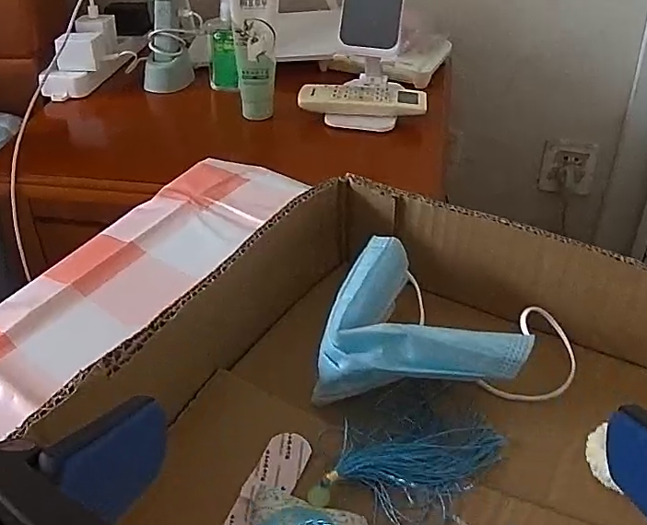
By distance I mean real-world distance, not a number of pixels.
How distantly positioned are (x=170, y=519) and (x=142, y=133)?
0.52m

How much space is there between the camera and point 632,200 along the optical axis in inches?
38.73

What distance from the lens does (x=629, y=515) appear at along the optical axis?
0.27m

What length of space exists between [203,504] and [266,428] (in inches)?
1.92

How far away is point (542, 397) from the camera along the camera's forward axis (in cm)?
32.6

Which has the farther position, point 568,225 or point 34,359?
point 568,225

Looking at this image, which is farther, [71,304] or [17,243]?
[17,243]

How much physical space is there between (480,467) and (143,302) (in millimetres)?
227

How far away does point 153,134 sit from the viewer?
709mm

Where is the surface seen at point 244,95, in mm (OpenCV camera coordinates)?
(-85, -177, 714)

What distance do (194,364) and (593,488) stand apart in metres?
0.19

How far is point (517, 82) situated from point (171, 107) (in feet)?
1.61

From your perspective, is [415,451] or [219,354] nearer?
[415,451]

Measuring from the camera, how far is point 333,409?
1.067 ft

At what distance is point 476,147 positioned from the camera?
1.01 m

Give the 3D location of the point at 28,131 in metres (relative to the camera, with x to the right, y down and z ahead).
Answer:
(-0.340, -0.147, 0.725)

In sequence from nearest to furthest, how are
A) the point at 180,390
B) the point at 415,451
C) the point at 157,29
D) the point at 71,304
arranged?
the point at 415,451, the point at 180,390, the point at 71,304, the point at 157,29

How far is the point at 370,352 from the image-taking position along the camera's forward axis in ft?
0.96

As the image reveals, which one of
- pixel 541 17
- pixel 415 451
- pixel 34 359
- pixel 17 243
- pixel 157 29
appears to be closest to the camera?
pixel 415 451

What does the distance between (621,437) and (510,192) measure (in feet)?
3.15

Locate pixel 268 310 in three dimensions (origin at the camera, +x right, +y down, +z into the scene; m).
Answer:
(-0.029, 0.026, 0.366)

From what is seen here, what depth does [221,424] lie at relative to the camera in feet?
1.04

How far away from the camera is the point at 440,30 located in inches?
35.70
